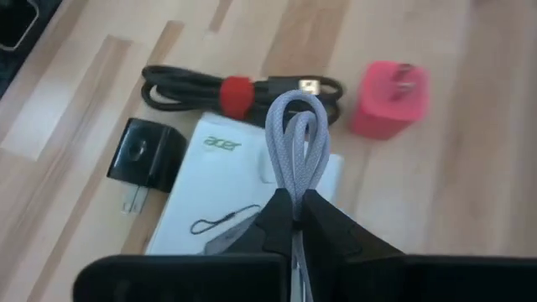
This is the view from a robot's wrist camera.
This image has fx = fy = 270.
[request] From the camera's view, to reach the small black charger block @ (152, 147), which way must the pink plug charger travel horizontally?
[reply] Left.
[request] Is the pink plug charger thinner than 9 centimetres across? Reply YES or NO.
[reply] YES.
